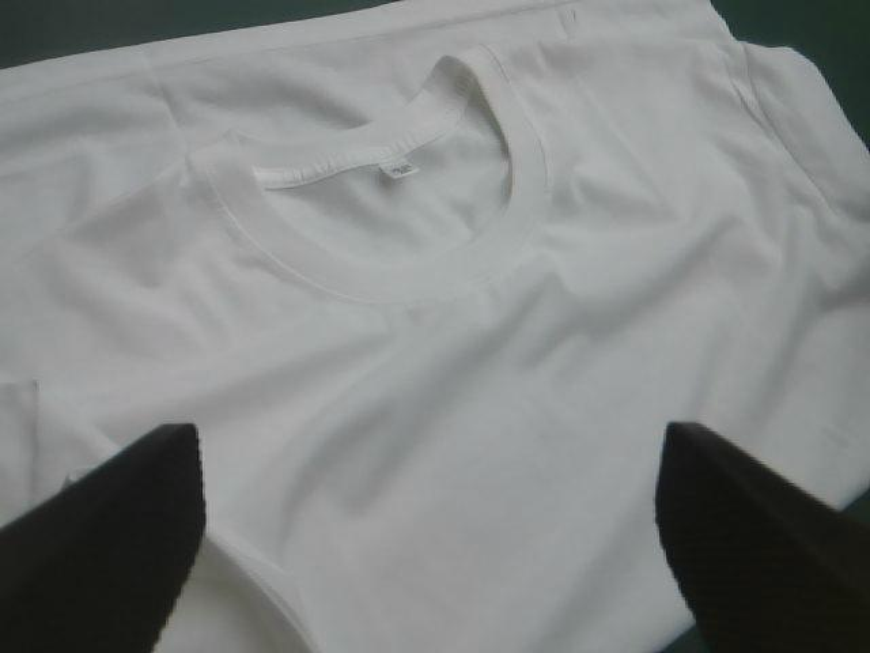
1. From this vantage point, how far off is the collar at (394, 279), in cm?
32.5 centimetres
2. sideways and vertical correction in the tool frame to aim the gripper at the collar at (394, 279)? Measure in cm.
Left 1.7 centimetres; down 3.7 centimetres
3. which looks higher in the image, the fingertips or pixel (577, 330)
Pixel (577, 330)
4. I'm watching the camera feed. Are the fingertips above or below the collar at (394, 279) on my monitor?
Below
